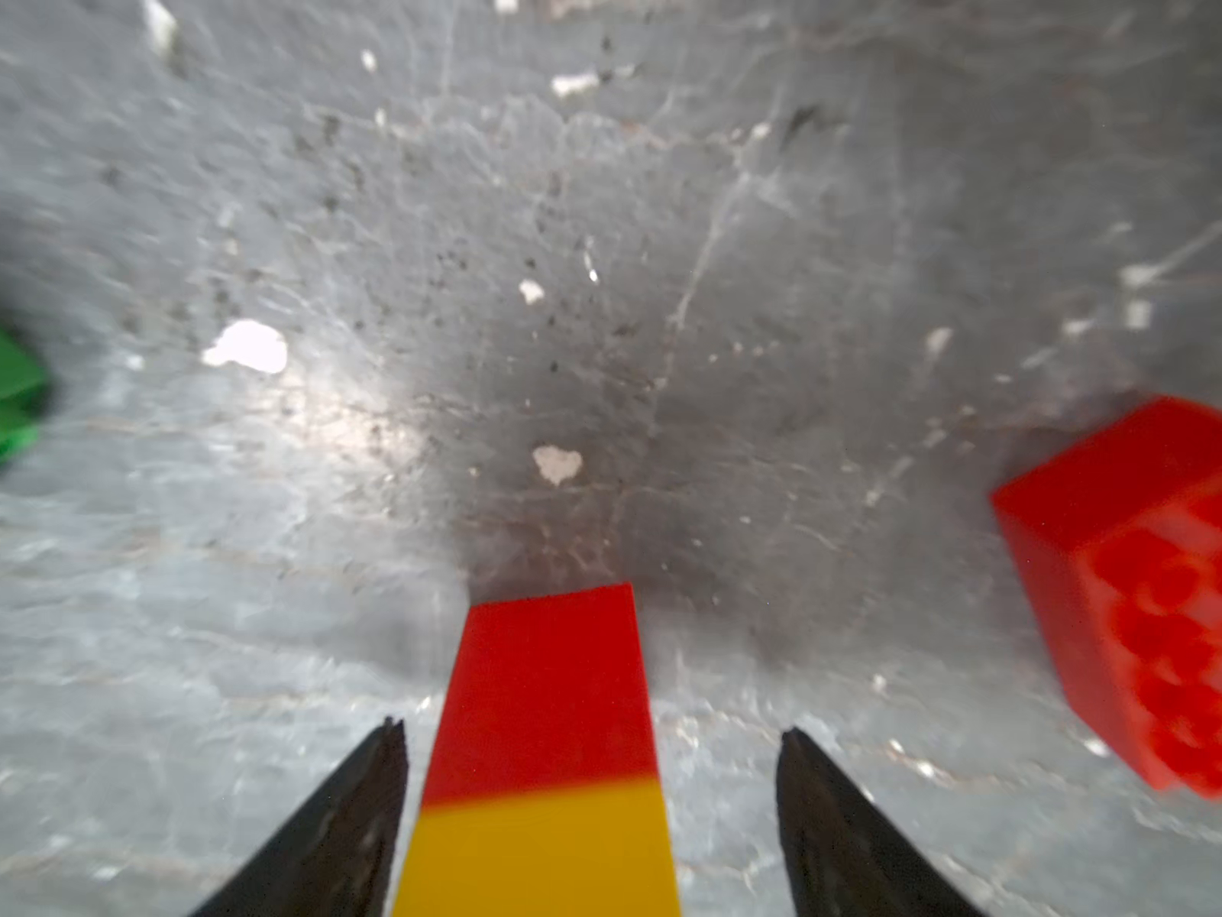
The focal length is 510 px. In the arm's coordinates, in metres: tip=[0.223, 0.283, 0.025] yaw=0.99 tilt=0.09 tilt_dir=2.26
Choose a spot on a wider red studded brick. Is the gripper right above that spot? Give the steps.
Wider red studded brick: pixel (1166, 529)
Where the gripper would land: (599, 687)
Offset right in the image ~ 0.086 m
Offset up in the image ~ 0.044 m
Image right, in the arm's axes = (cos(yaw), sin(yaw)) = (cos(0.99), sin(0.99)) = (0.549, 0.836)
Image up, in the arm's axes = (-sin(yaw), cos(yaw)) = (-0.836, 0.549)
Move = offset right * image right + offset up * image up = 0.086 * (0.549, 0.836) + 0.044 * (-0.836, 0.549) = (0.010, 0.096) m
Goal = tip + move = (0.223, 0.283) + (0.010, 0.096) = (0.233, 0.379) m
Distance to move = sqrt(0.010**2 + 0.096**2) = 0.097 m
Lined up (within 0.02 m)? 0.097 >= 0.02, so no
